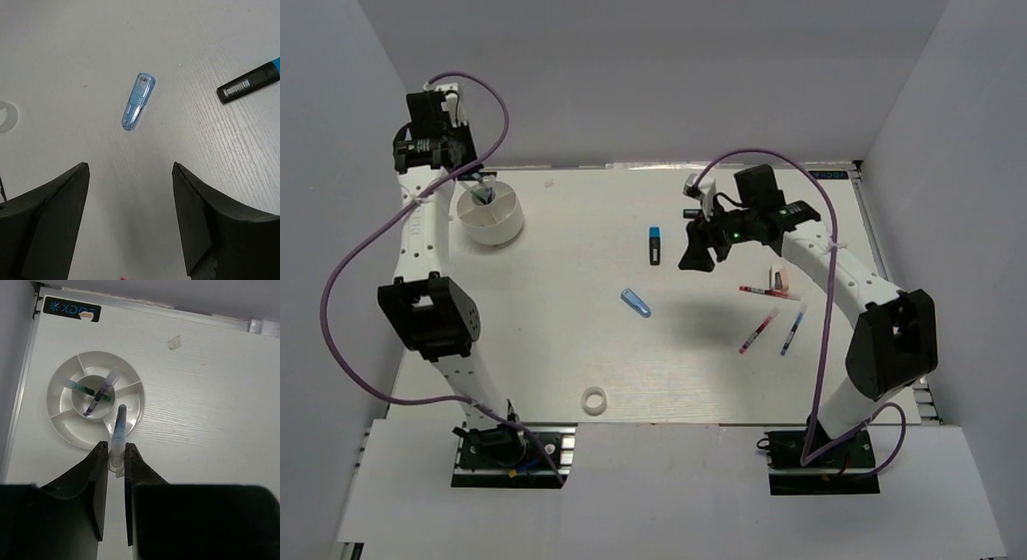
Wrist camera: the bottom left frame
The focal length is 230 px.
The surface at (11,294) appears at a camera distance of 39.5 cm.
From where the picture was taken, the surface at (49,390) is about 33.5 cm away.
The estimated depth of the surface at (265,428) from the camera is 45.3 cm.
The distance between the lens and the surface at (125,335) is 44.3 cm.
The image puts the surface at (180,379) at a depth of 44.6 cm.
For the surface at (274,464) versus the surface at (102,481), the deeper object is the surface at (274,464).
